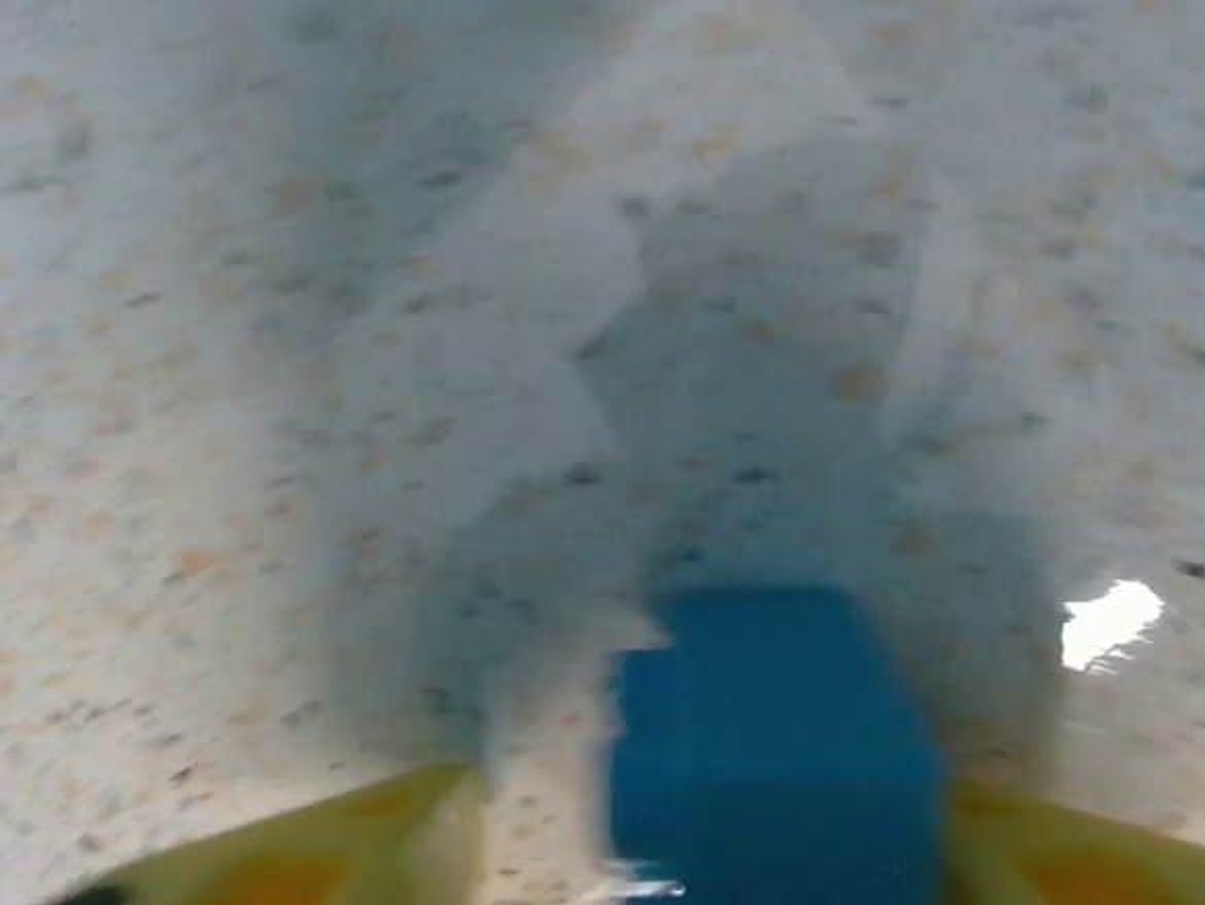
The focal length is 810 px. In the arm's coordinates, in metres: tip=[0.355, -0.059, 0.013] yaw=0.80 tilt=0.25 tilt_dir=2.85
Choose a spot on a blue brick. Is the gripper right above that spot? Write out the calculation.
Blue brick: at (773, 784)
Where the gripper would land: (674, 802)
Error right in the image ≈ 0.011 m
Error up in the image ≈ 0.020 m
Image right, in the arm's axes = (cos(yaw), sin(yaw)) = (cos(0.80), sin(0.80)) = (0.697, 0.717)
Image up, in the arm's axes = (-sin(yaw), cos(yaw)) = (-0.717, 0.697)
Move = error right * image right + error up * image up = 0.011 * (0.697, 0.717) + 0.020 * (-0.717, 0.697) = (-0.007, 0.022) m
Target = tip + move = (0.355, -0.059) + (-0.007, 0.022) = (0.348, -0.037) m
Length of the move = sqrt((-0.007)^2 + 0.022^2) = 0.023 m
Lined up (within 0.02 m)? 0.023 >= 0.02, so no
